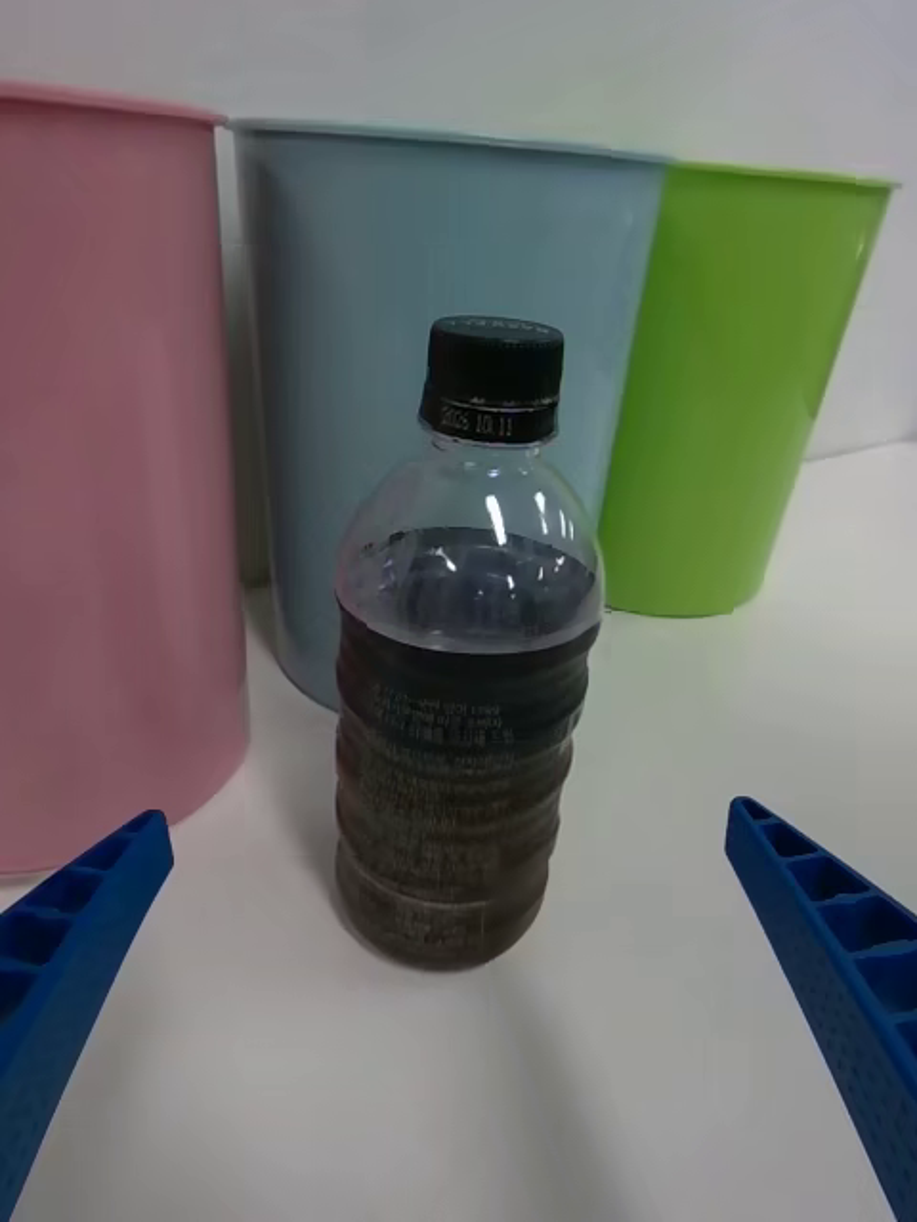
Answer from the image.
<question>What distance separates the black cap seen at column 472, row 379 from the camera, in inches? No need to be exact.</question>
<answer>6in</answer>
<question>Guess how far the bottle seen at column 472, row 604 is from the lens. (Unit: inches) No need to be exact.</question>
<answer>7in</answer>
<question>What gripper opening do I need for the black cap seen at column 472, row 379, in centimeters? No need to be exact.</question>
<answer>3cm</answer>
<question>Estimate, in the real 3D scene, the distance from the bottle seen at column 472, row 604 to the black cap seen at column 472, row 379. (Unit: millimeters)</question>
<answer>48mm</answer>
